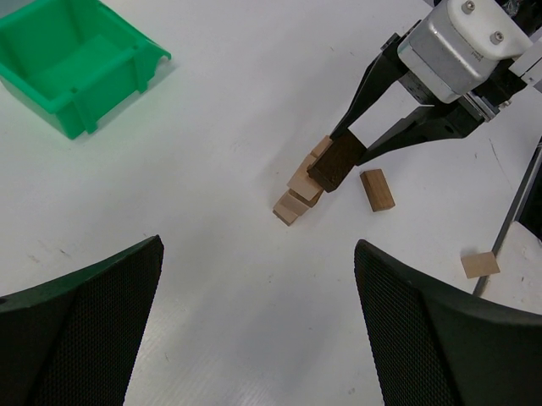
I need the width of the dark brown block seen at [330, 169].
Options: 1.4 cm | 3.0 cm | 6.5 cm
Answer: 3.0 cm
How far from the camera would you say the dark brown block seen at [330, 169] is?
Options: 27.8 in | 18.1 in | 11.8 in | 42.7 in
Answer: 11.8 in
